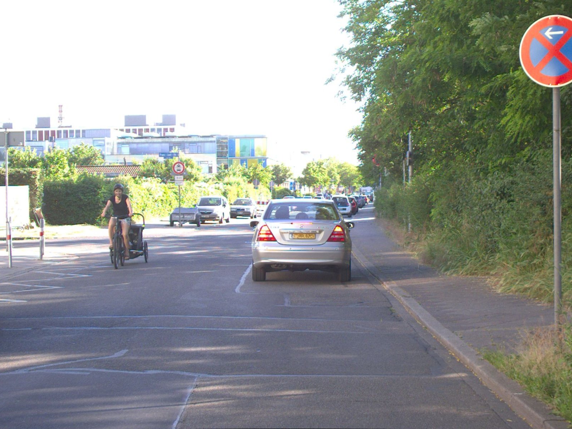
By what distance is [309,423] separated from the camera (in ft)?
26.8

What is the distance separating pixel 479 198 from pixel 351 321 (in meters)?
8.87

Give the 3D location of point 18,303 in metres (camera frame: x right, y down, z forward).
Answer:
(-3.84, 1.26, 17.55)

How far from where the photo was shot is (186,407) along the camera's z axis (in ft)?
29.2

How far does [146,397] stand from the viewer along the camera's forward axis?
9.16 metres

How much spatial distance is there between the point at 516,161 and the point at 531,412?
12.8 m

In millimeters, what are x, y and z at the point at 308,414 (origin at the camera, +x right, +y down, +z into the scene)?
(157, 1371, 8469)

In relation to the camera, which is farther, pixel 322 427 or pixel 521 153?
pixel 521 153

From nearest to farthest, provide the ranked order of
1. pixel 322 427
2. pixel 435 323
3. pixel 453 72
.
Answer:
pixel 322 427
pixel 435 323
pixel 453 72

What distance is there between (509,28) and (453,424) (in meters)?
10.1

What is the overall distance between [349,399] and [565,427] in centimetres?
185

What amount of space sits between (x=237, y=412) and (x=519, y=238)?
1122cm

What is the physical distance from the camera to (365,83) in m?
26.6

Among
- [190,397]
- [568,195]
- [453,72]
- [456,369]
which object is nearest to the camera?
[190,397]

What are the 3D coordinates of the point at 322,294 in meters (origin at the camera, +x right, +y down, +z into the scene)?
(0.55, 1.18, 18.36)

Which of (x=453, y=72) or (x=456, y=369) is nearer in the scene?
(x=456, y=369)

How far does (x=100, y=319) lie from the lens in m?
14.8

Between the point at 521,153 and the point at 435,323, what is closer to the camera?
the point at 435,323

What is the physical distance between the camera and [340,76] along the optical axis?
99.8ft

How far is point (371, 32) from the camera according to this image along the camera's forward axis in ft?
95.7

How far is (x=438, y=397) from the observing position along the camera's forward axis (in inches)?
364

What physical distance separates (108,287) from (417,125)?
13.0 m

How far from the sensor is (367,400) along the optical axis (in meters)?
9.22
